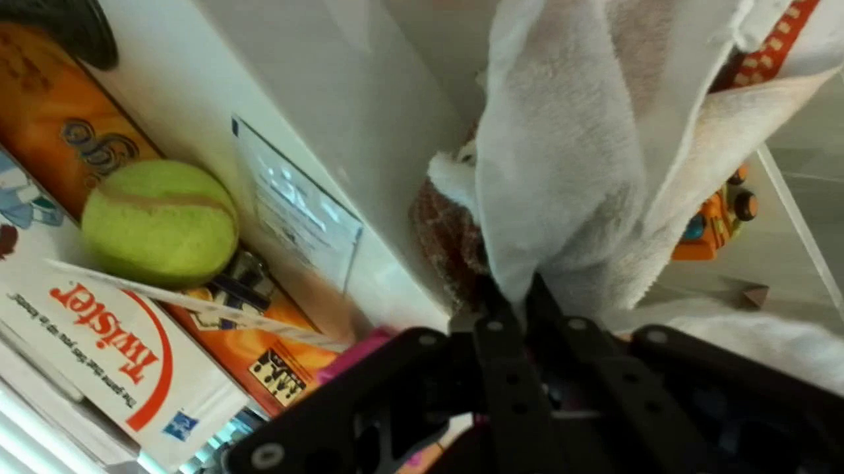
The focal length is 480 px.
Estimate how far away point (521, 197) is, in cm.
12.9
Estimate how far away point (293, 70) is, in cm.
15.7
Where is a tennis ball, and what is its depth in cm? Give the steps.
Pixel: (159, 218)
Endpoints: (146, 283), (176, 162)
Span in the image = √((176 - 146)² + (283 - 162)²) = 125 px
Real span ≈ 5.5 cm
Distance from the camera = focal length · real span / span in the image = 480 · 5.5 / 125 = 21.1 cm
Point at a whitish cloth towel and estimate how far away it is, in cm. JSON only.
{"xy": [610, 143], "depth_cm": 12.2}
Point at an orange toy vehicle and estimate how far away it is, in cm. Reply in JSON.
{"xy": [728, 209], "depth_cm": 47.4}
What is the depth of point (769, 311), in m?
0.540
